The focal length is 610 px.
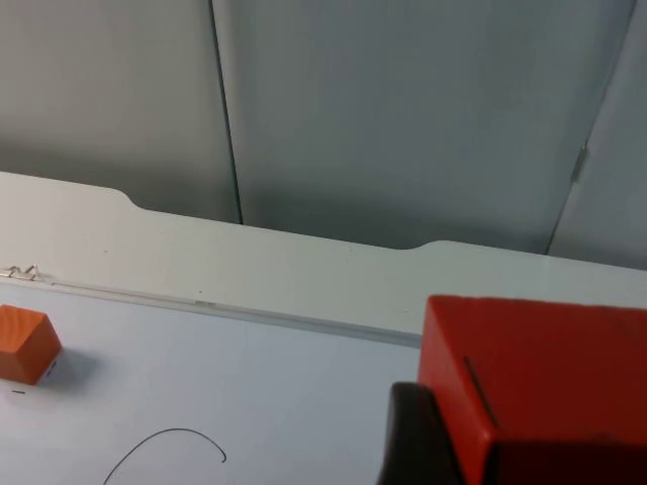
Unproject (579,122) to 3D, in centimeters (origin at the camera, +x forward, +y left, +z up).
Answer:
(63.6, -26.3, 14.1)

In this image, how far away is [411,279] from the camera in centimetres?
70.4

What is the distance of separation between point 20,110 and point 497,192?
62.4cm

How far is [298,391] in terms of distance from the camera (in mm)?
585

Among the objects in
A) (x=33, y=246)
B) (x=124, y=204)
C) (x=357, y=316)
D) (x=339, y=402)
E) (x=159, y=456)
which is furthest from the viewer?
(x=124, y=204)

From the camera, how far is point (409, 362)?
61.1 centimetres

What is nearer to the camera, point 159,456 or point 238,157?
point 159,456

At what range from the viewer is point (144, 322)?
64.5 cm

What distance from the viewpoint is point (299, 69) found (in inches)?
26.24

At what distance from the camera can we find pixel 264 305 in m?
0.672

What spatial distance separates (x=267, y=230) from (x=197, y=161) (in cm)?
13.6

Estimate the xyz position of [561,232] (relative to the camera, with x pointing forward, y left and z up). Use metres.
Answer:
(0.739, -0.285, 0.033)

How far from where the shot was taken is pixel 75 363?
607mm

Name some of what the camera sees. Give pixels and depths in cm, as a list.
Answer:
- red cube (546, 383): 9.3 cm

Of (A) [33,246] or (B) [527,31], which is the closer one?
(B) [527,31]

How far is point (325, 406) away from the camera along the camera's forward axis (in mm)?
573

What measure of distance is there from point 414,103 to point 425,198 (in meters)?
0.130

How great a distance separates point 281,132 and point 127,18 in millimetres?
206
